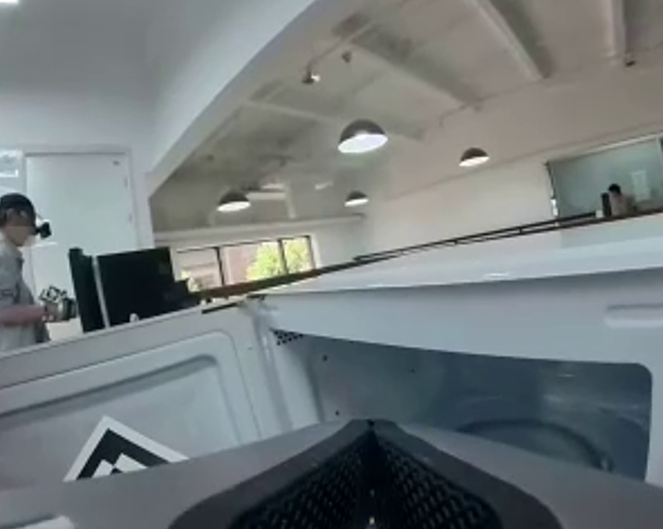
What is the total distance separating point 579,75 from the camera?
367.3cm

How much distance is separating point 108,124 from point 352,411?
11.176 feet

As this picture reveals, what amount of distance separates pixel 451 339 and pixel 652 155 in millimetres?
5579

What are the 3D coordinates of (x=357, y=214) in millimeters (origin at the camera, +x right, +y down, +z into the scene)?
(424, -844, 5616)

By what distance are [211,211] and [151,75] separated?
97.68 inches

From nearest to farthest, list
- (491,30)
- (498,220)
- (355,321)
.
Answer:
(355,321), (491,30), (498,220)

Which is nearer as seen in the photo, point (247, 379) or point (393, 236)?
point (247, 379)

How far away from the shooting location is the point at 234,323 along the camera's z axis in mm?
297

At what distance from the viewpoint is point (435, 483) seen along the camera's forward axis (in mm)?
75

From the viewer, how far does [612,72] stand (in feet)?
10.950

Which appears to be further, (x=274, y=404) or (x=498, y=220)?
(x=498, y=220)

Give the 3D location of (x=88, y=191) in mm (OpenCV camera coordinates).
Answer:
(-2094, -596, 2604)

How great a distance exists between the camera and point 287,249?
5519mm

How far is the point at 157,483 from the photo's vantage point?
71 mm

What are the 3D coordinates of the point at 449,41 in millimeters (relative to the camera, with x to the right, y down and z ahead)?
(1361, -2701, 3449)

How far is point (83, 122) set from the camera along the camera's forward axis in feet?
8.375

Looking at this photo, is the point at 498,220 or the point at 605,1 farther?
the point at 498,220

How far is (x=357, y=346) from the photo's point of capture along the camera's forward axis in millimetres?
374

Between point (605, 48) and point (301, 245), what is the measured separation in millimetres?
5498

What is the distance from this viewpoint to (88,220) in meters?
2.598

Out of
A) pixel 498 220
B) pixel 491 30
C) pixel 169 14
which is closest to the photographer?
pixel 169 14

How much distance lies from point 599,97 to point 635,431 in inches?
212.85

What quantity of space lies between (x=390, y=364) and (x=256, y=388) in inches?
6.98
